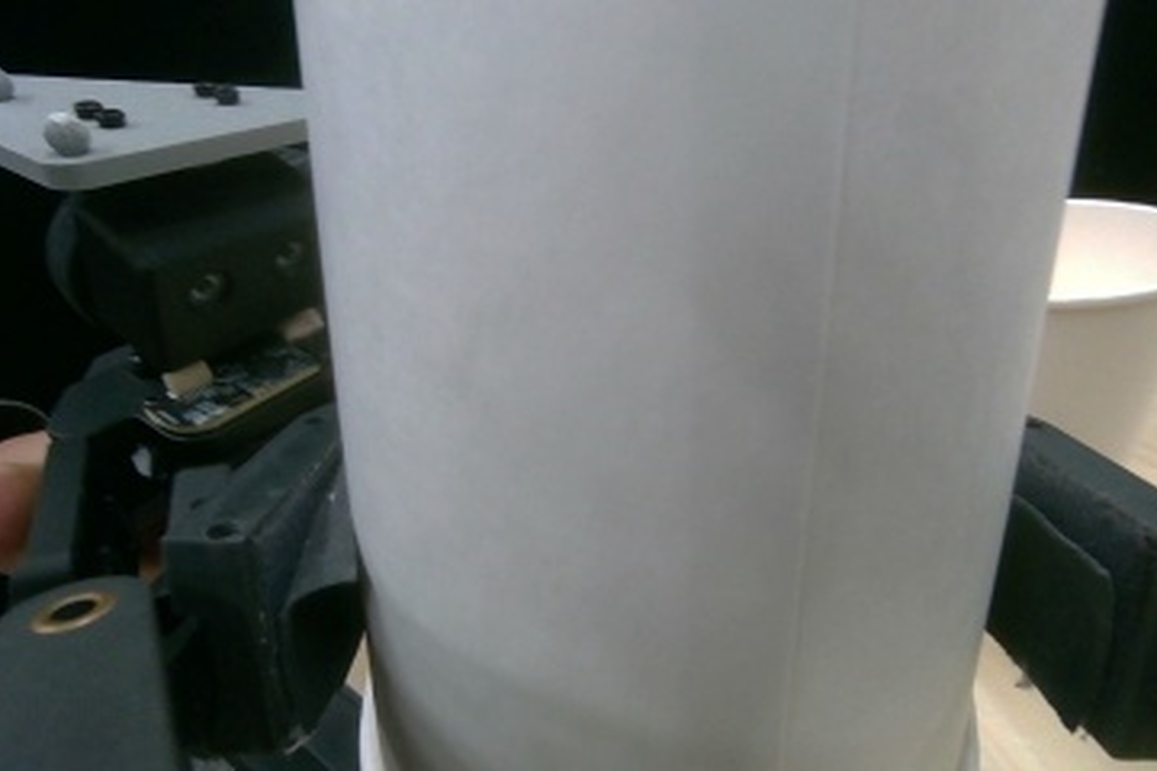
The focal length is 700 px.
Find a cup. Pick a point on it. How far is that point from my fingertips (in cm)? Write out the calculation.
Where the fingertips would meet: at (648, 426), depth ≈ 11.2 cm
Cup: at (686, 322), depth ≈ 4.8 cm
Ahead = object depth - fingertip depth = 4.8 - 11.2 = -6.4 cm
Right of the fingertips ≈ -0.2 cm
Down from the fingertips ≈ -1.1 cm
Distance = sqrt(ahead^2 + right^2 + down^2) = sqrt((-6.4)^2 + (-0.2)^2 + (-1.1)^2) = 6.5 cm
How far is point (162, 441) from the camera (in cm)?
14.4
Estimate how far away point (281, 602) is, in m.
0.07
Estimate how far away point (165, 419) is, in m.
0.14
